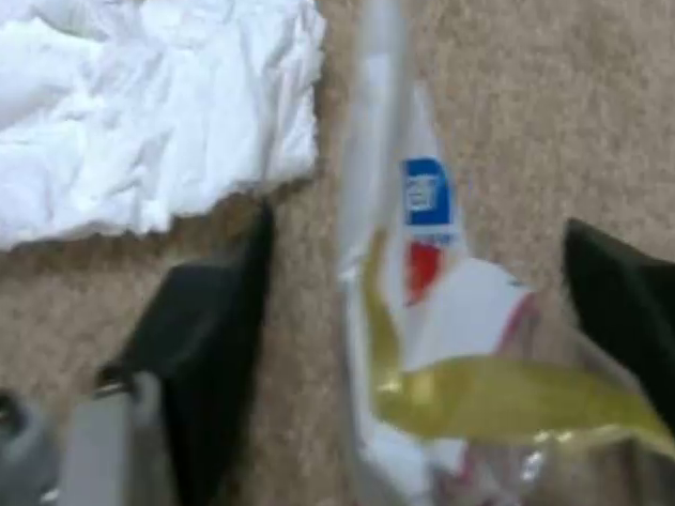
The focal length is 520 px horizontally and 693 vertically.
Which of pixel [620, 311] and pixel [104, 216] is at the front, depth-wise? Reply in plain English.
Pixel [620, 311] is in front.
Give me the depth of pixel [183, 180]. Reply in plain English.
I'd estimate 142 millimetres.
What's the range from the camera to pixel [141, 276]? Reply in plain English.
Roughly 150 millimetres from the viewpoint.
